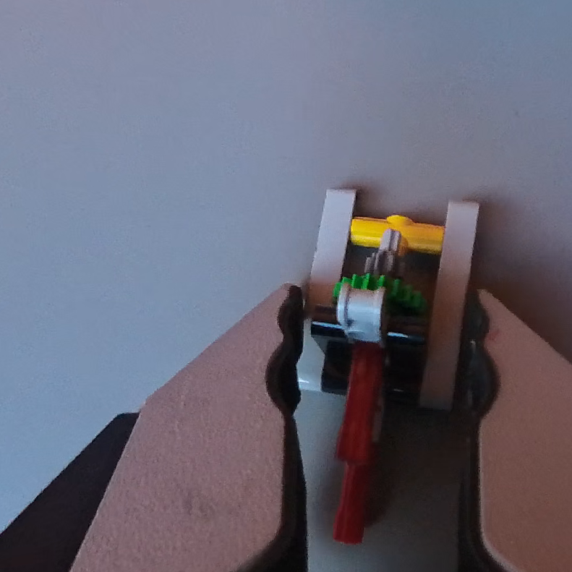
**The surface at column 527, row 203 is how far from the camera (m)? No need to be exact.**
approx. 0.16 meters

**Measure the straight-line distance from the surface at column 135, row 497 to the surface at column 87, row 280. Measure in m. No need to be exact.**
approx. 0.10 meters

**distance from the surface at column 527, row 203 to the surface at column 60, row 88 (m)? No need to be exact.**
approx. 0.14 meters

**What distance separates the surface at column 135, row 497 from the camera (m)? No need to be exact.**
approx. 0.08 meters

**The surface at column 425, row 411 vs the surface at column 87, row 280, which is nearer the lens?**
the surface at column 425, row 411

**depth from camera for the surface at column 60, row 88
Measure in m. No need to be exact.**
approx. 0.19 meters

